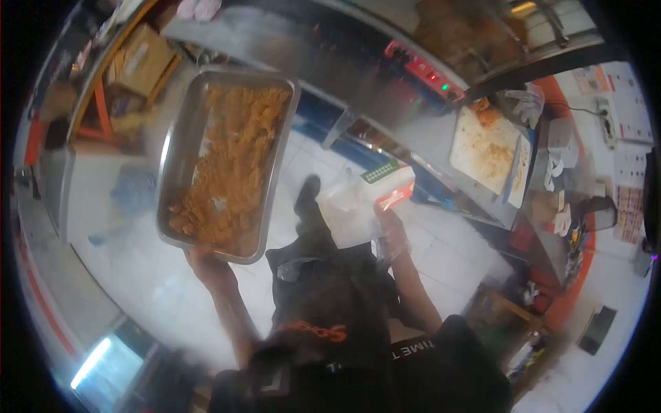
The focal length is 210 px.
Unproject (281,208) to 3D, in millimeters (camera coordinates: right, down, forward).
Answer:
(-366, 50, 1400)

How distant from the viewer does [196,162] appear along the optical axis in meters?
0.307

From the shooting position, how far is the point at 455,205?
868 mm

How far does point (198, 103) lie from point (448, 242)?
5.956ft

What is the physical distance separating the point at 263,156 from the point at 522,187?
903 millimetres

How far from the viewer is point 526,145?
0.597 m

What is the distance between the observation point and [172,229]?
273 millimetres

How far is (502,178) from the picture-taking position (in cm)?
57.9

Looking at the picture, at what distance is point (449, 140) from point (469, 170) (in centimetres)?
11.1

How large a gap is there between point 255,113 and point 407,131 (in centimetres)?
49.3

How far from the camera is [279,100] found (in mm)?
317

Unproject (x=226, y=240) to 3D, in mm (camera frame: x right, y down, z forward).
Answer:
(-176, 62, 304)

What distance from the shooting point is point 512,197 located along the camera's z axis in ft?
1.905

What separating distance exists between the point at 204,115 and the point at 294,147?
3.281 feet

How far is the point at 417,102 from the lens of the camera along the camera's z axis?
552mm

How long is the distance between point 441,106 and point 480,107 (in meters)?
0.141

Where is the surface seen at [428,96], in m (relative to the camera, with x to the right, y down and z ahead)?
(0.265, -0.301, 0.512)

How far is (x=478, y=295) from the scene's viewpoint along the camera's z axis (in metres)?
1.694

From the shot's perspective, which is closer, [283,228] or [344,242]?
[344,242]
